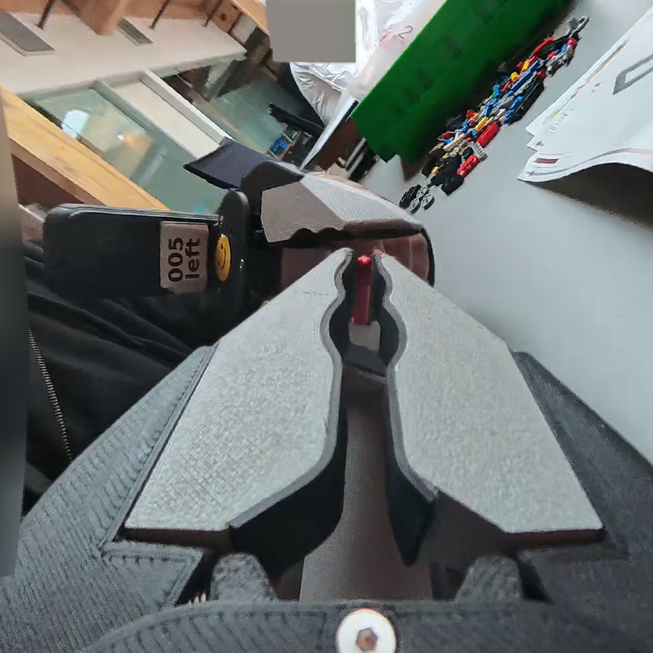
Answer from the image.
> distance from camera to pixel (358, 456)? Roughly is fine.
31 centimeters.
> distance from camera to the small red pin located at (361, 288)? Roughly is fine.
13 centimeters.
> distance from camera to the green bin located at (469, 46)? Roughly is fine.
54 centimeters.
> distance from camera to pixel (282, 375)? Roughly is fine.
9 centimeters.
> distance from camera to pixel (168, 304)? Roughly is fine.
46 centimeters.
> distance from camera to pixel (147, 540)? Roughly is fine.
7 centimeters.
